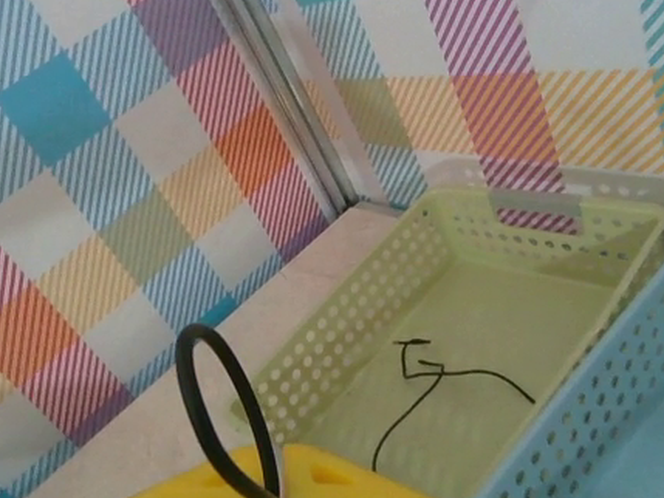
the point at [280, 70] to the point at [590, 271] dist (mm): 422
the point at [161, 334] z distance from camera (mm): 736
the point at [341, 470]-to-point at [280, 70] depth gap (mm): 653
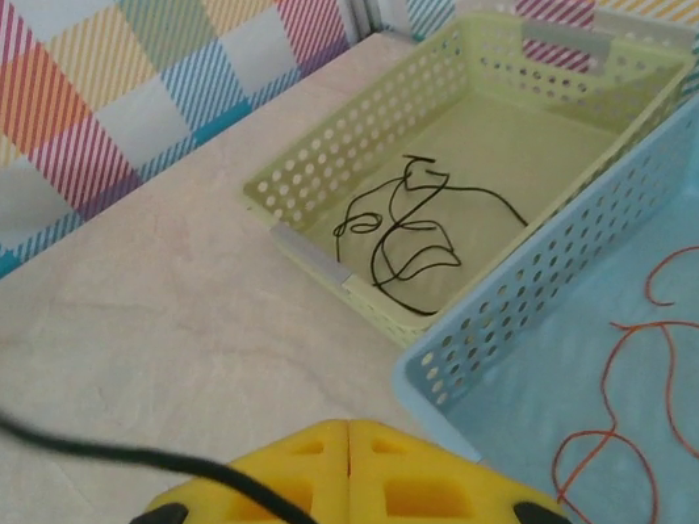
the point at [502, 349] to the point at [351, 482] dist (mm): 284
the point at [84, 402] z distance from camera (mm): 415
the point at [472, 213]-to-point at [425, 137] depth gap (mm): 78
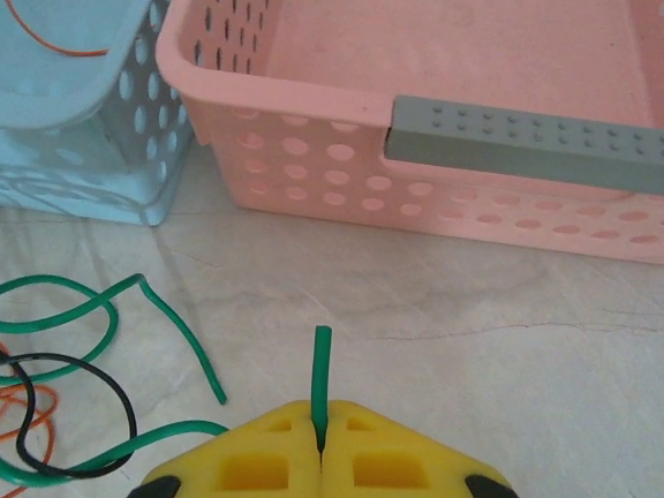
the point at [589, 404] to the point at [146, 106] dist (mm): 190
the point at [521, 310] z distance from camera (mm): 184
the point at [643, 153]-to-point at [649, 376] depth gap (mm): 61
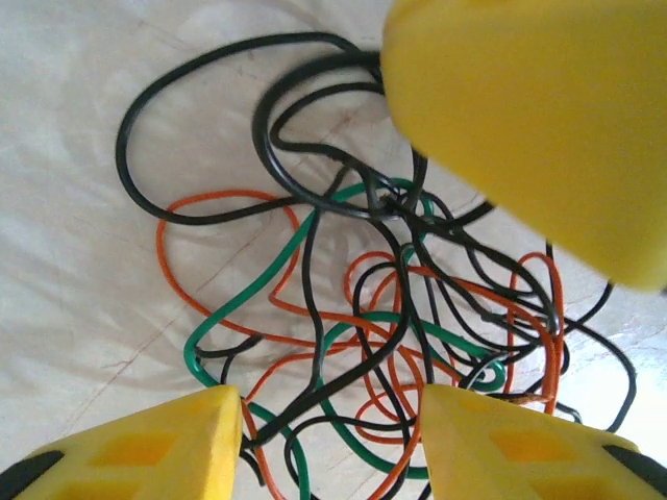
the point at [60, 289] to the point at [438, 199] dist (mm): 114
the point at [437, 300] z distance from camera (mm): 146
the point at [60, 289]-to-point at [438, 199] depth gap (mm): 23
